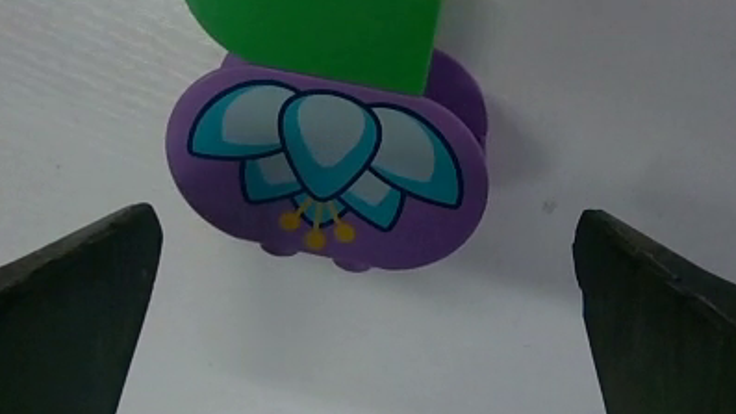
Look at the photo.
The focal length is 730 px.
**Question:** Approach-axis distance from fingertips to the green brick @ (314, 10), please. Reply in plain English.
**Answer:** Looking down the gripper's axis, the fingertips are behind the green brick @ (314, 10) by 10 mm.

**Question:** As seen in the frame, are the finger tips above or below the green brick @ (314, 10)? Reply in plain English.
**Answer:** In the frame, the finger tips are below the green brick @ (314, 10).

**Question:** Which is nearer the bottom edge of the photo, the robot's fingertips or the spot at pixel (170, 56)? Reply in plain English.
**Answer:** The robot's fingertips are closer to the bottom edge than the spot at pixel (170, 56).

